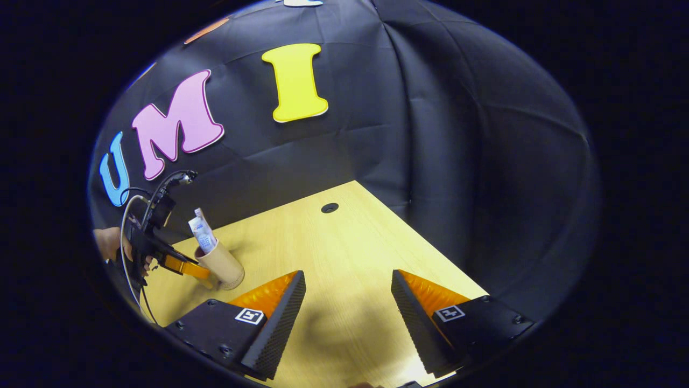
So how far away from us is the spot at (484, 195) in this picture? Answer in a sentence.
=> Its depth is about 40.5 centimetres.
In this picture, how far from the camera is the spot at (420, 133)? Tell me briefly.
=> About 48.6 centimetres.
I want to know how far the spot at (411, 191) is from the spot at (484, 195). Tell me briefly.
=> Around 28.5 centimetres.
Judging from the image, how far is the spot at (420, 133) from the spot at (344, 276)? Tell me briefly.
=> About 50.8 centimetres apart.
